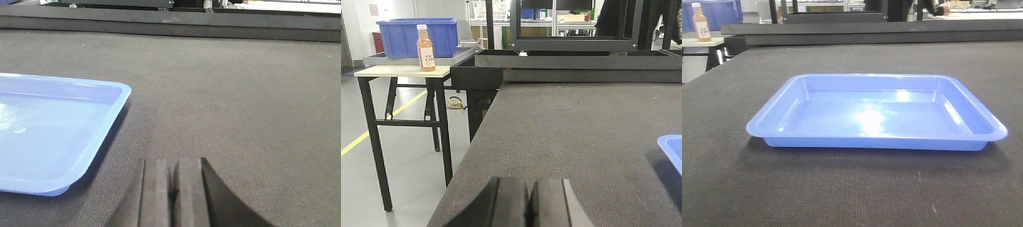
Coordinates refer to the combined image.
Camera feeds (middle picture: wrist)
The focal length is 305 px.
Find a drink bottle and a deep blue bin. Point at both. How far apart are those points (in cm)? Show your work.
Drink bottle: pixel (425, 48), depth ≈ 115.6 cm
Deep blue bin: pixel (402, 41), depth ≈ 128.4 cm
Difference across the image ≈ 15.3 cm
Depth difference = 128.4 − 115.6 = 12.8 cm
Distance = √(difference across the image² + depth difference²) = √(15.3² + 12.8²) = 19.9 cm
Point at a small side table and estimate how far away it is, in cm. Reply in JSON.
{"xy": [400, 71], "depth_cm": 122.5}
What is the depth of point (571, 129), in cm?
60.7
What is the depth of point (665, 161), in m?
0.47
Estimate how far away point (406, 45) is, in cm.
128.9
